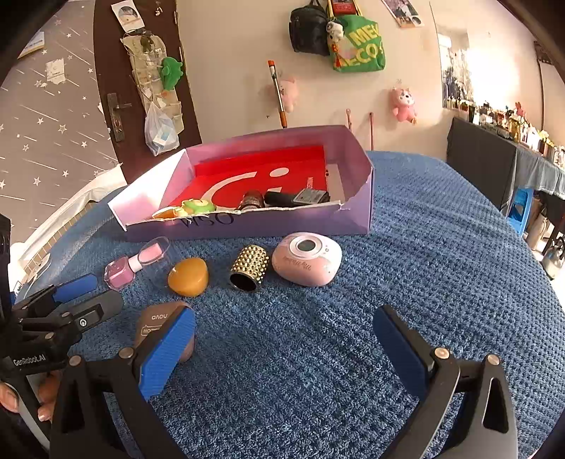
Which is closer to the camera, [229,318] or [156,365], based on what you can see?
[156,365]

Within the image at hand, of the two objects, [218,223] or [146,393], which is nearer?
[146,393]

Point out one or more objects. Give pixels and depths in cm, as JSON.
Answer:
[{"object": "blue worktop", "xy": [424, 247], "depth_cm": 16.7}, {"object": "bedcover", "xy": [424, 265], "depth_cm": 15.4}, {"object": "cylinder", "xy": [250, 267], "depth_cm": 15.5}]

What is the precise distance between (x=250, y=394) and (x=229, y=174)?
1.181ft

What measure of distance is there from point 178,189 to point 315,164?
0.828 feet

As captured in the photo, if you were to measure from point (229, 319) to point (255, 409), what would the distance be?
69mm

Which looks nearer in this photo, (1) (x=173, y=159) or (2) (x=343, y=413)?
(2) (x=343, y=413)

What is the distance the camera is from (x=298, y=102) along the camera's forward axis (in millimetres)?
1150

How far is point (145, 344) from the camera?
69mm

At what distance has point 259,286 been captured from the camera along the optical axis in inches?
6.37

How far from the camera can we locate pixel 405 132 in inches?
44.24

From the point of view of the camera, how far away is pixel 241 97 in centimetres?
118.3

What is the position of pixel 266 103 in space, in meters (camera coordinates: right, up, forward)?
(-0.109, 0.925, 1.193)

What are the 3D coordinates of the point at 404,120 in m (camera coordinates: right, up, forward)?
(0.756, 0.779, 1.034)

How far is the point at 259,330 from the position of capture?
0.14m

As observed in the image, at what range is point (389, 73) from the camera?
0.90 m

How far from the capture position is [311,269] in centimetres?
14.9

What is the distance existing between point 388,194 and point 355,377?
0.739ft
